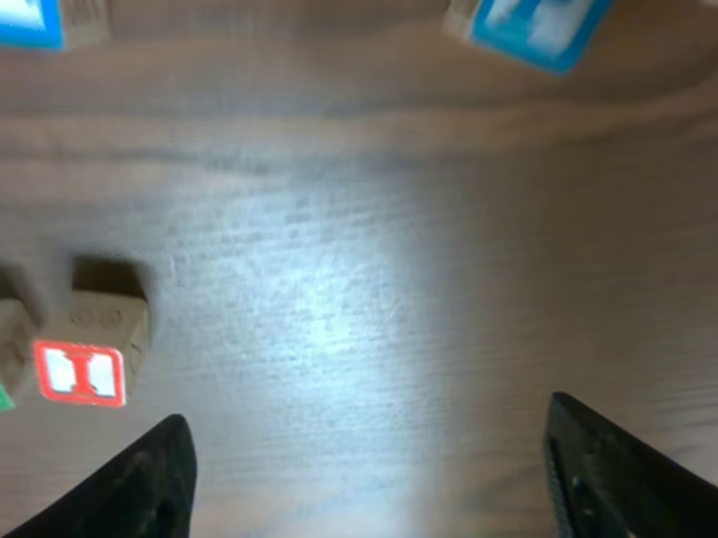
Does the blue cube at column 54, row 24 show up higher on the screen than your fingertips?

yes

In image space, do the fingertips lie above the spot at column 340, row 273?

no

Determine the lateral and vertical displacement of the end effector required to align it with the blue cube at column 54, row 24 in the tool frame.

left 7.2 cm / up 7.6 cm

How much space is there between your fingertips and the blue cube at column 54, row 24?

approx. 11.9 cm

